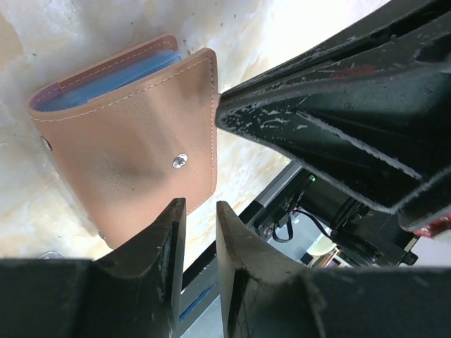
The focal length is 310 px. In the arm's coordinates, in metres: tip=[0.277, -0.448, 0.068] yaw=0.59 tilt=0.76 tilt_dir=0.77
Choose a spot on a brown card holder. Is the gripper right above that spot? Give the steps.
Brown card holder: pixel (124, 139)
Spot straight below the gripper: (169, 184)
Error right in the image ≈ -0.020 m
Error up in the image ≈ 0.040 m
Image right, in the arm's axes = (cos(yaw), sin(yaw)) = (cos(0.59), sin(0.59)) = (0.831, 0.556)
Image up, in the arm's axes = (-sin(yaw), cos(yaw)) = (-0.556, 0.831)
Move = error right * image right + error up * image up = -0.020 * (0.831, 0.556) + 0.040 * (-0.556, 0.831) = (-0.039, 0.022) m
New position = tip + move = (0.277, -0.448) + (-0.039, 0.022) = (0.238, -0.426) m
Length of the move = sqrt((-0.039)^2 + 0.022^2) = 0.045 m
Lined up (within 0.02 m)? 0.045 >= 0.02, so no
